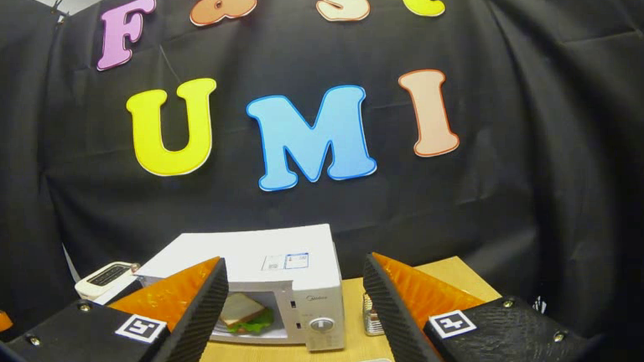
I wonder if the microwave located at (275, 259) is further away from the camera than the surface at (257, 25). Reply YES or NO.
NO
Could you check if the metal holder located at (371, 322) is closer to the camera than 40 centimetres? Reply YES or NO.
NO
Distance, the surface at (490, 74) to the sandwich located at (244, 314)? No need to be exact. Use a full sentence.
The actual distance between the surface at (490, 74) and the sandwich located at (244, 314) is close to 108 centimetres.
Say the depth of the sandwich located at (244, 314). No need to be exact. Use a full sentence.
The sandwich located at (244, 314) lies at roughly 53 centimetres from the camera.
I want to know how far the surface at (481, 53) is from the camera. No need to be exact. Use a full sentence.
Relative to the camera, the surface at (481, 53) sits at a depth of 72 centimetres.
